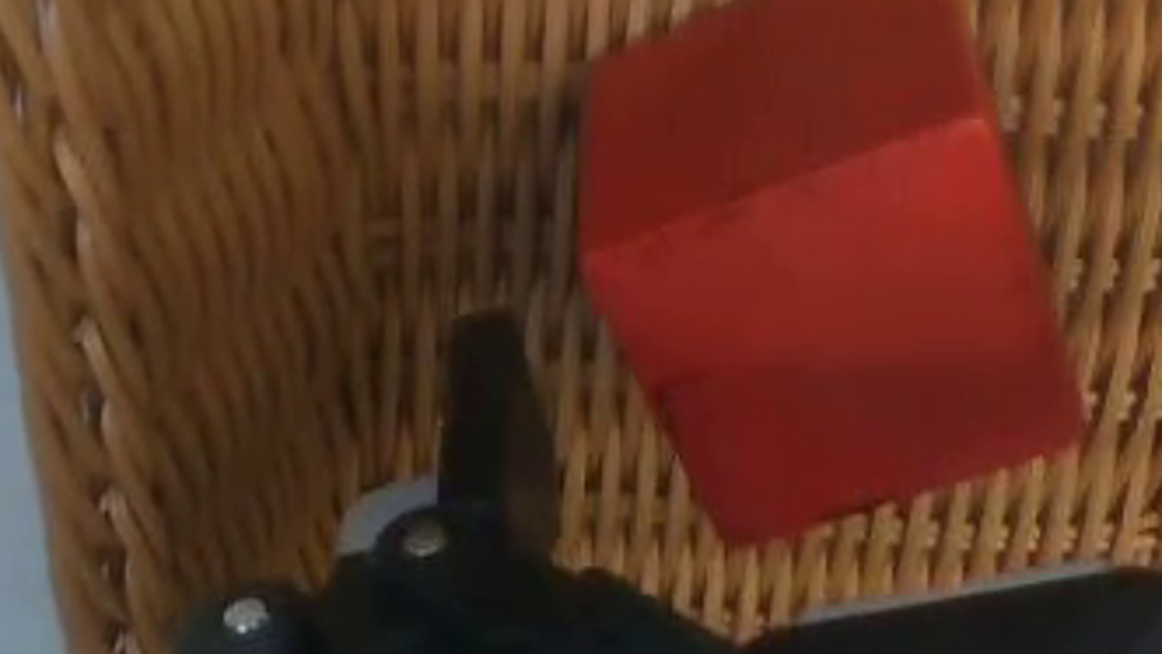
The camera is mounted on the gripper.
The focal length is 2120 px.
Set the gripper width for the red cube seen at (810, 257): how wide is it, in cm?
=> Around 4.9 cm, I'd say.
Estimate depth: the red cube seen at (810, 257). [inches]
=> It's roughly 9.6 in from the lens.
